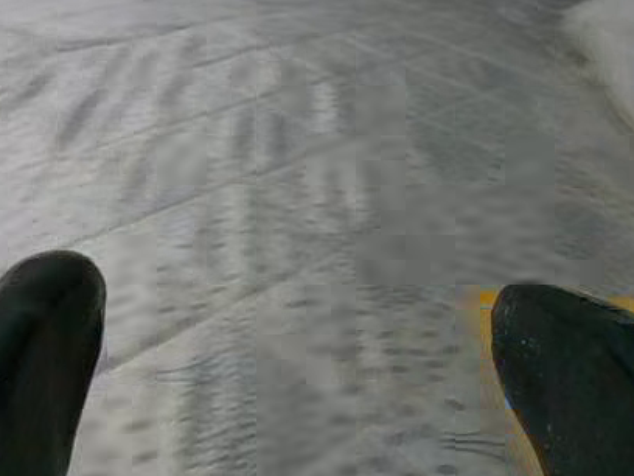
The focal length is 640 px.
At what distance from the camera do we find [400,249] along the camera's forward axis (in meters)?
0.408

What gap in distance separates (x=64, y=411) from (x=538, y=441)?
0.066 m

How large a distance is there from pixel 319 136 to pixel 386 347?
0.781 feet

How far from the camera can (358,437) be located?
0.286 metres

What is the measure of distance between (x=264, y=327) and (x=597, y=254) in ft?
0.774

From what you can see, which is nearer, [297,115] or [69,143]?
[69,143]

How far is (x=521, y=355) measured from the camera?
0.320 feet

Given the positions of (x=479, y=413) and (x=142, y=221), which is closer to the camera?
(x=479, y=413)

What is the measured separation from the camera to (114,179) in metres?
0.436

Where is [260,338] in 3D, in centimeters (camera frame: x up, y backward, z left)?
(-5.2, -32.8, 3.0)

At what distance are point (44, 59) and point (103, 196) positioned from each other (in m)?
0.257

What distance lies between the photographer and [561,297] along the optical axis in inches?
3.76

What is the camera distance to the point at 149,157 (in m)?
0.467

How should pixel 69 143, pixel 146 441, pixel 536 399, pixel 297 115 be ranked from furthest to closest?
pixel 297 115 → pixel 69 143 → pixel 146 441 → pixel 536 399

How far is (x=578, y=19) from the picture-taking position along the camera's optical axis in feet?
2.329

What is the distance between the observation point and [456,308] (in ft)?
1.206

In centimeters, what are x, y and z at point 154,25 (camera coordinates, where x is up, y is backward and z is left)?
(23.7, -69.9, 18.2)

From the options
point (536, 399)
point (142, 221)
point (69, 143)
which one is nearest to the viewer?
point (536, 399)

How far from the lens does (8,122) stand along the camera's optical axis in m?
0.491

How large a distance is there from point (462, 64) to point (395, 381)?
1.543 feet

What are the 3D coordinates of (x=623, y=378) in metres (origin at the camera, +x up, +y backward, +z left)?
(-0.016, -0.073, -0.034)

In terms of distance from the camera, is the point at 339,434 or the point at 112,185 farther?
the point at 112,185

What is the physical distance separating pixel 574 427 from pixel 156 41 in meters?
0.658
